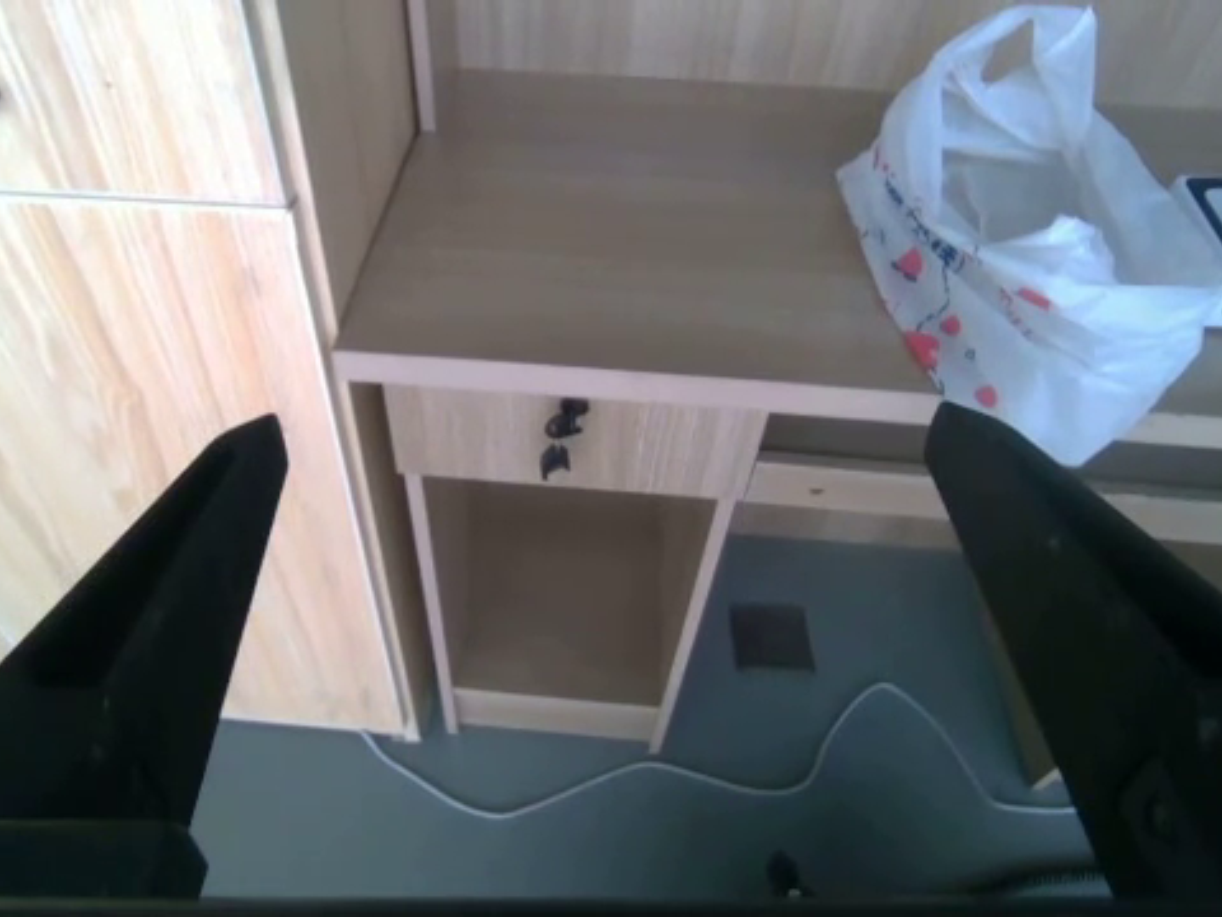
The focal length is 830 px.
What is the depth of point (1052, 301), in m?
0.462
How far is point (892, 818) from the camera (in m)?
0.959
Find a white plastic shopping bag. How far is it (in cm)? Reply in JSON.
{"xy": [1047, 268], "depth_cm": 46.1}
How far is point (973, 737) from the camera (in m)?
1.018
